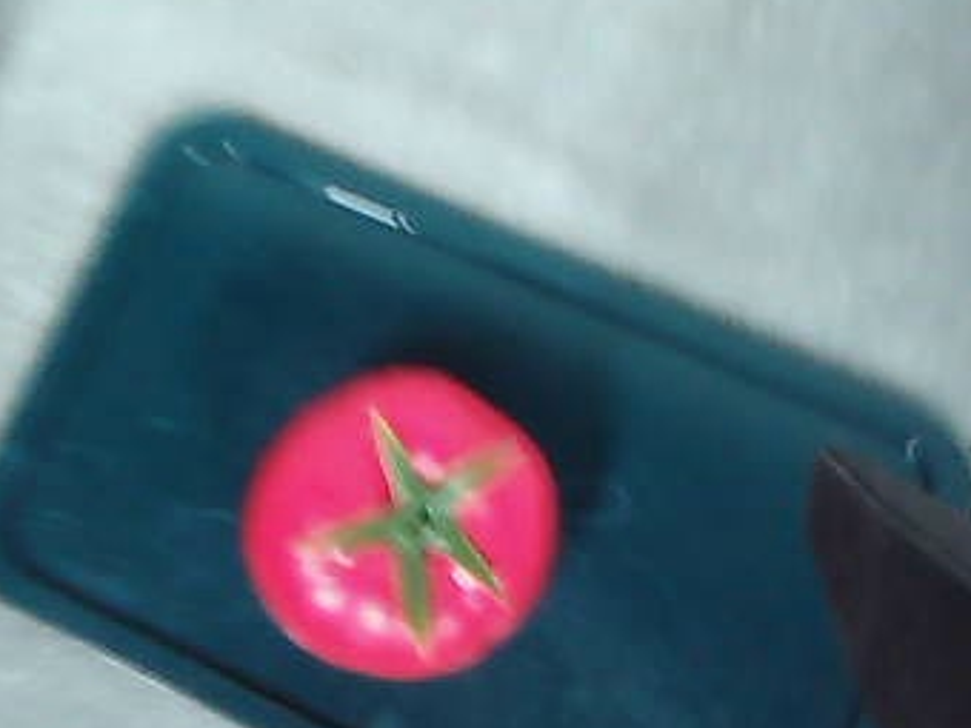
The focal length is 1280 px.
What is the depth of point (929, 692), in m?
0.102
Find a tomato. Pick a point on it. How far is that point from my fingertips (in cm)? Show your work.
Where the fingertips would meet: pixel (344, 494), depth ≈ 12.3 cm
Tomato: pixel (404, 503), depth ≈ 31.5 cm
Ahead = object depth − fingertip depth = 31.5 − 12.3 = 19.2 cm
Right of the fingertips ≈ 1.6 cm
Down from the fingertips ≈ 4.9 cm
Distance = √(ahead² + right² + down²) = √(19.2² + 1.6² + 4.9²) = 19.9 cm
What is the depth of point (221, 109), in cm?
41.6
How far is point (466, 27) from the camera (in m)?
0.420
